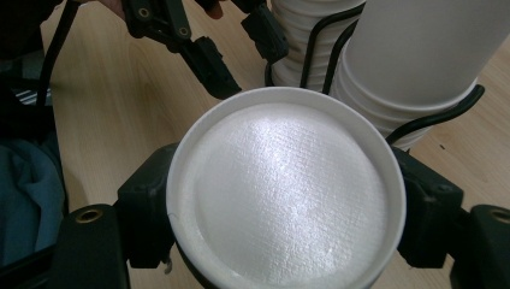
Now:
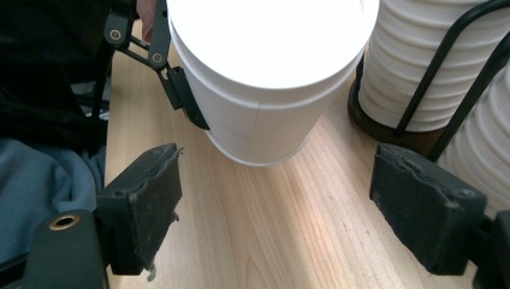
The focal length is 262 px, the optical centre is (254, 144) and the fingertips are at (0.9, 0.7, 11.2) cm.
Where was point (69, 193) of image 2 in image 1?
[30, 176]
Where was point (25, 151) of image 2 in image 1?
out of view
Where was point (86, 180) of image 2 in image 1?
[45, 164]
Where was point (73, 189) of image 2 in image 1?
[35, 173]
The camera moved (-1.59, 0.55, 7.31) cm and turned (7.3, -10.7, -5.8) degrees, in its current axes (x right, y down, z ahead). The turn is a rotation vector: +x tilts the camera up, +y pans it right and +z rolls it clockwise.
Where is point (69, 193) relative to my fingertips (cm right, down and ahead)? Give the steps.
Same point in image 1: (30, 176)
Lens distortion: small
Corrected for the turn = (30, 176) rotated by (-7.3, 10.7, 5.8) degrees = (98, 186)
Disparity in x = 98 − 69 = 29 px
Pixels from centre = 98 − 254 = -156 px
Depth = (focal length × move right − pixels from centre × move ahead) / disparity = (262 × (-1.59) − (-156) × 7.31) / 29 = (-416.58 − (-1140.36)) / 29 = 723.78 / 29 = 25.0 cm
Right of the camera ≈ -17.9 cm
Down from the camera ≈ 4.7 cm
From the fingertips = (right, down, depth) − fingertips = (-17.9, 4.7, 25.0) − (0.9, 0.7, 11.2) = (-18.8, 4.0, 13.8) cm
Is that point where the fingertips would close? no
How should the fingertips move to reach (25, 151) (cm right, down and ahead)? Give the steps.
Same point in image 1: out of view, so can't triangulate
Estimated depth ≈ 24.6 cm
Right of the camera ≈ -21.7 cm
Down from the camera ≈ 0.7 cm
From the fingertips = (right, down, depth) − fingertips = (-21.7, 0.7, 24.6) − (0.9, 0.7, 11.2) = (-22.6, 0.0, 13.4) cm
Is that point where the fingertips would close? no
